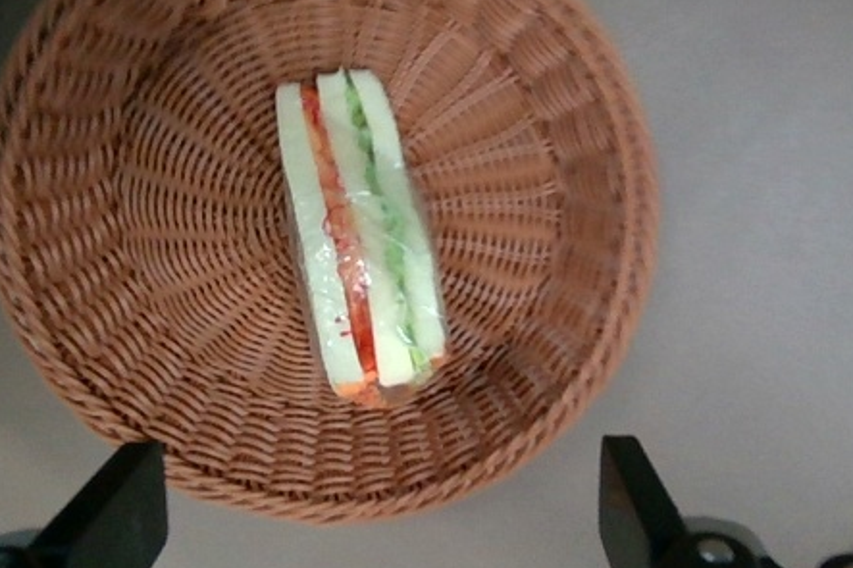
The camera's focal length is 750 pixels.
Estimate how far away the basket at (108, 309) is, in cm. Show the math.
Real size ≈ 28.7 cm
Edges: (40, 8), (602, 387)
Apparent size = sqrt((602 - 40)^2 + (387 - 8)^2) = 678 px
Distance from the camera = focal length * real size / apparent size = 750 * 28.7 / 678 = 31.7 cm
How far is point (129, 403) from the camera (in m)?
0.344
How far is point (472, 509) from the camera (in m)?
0.413
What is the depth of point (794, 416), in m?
0.406
